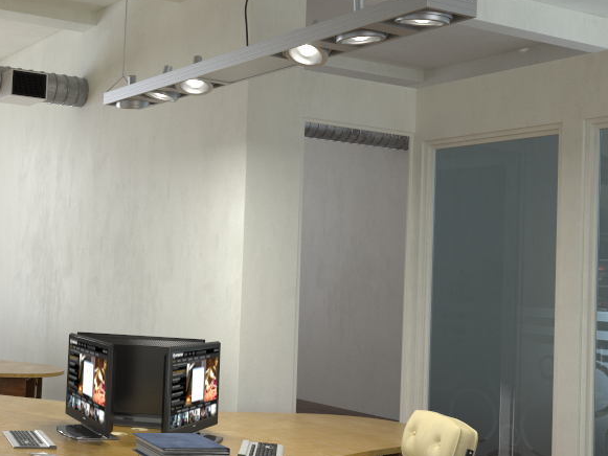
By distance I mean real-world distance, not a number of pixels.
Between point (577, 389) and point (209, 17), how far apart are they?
4.00 m

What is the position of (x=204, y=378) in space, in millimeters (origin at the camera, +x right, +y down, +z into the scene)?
(-568, 880, 5487)

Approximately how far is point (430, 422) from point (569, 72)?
3.39 metres

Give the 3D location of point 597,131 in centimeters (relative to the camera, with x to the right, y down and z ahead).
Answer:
(200, -69, 742)

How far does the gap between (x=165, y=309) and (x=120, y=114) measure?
2116 mm

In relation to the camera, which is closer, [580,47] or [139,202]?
[139,202]

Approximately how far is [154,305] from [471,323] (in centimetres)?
262

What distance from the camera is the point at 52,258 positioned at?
10068 millimetres

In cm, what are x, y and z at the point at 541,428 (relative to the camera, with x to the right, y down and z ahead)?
(169, 149, 761)

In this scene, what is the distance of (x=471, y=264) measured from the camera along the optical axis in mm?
8189

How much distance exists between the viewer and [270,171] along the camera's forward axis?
7.61 meters

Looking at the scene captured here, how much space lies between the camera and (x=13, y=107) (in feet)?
36.9

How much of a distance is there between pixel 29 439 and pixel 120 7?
554cm

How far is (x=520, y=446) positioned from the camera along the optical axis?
773cm

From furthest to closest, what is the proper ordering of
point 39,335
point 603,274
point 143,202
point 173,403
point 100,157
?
1. point 39,335
2. point 100,157
3. point 143,202
4. point 603,274
5. point 173,403

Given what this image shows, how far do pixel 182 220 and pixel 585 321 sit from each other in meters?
3.12

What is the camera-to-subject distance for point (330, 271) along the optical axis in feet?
44.9

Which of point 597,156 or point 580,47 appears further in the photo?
point 580,47

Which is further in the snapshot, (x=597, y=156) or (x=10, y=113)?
(x=10, y=113)

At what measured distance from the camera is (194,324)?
7.86 m

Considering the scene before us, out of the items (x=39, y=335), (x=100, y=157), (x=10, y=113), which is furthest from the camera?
(x=10, y=113)

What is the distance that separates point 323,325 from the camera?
45.0 ft

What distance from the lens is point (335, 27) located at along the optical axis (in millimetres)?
4723
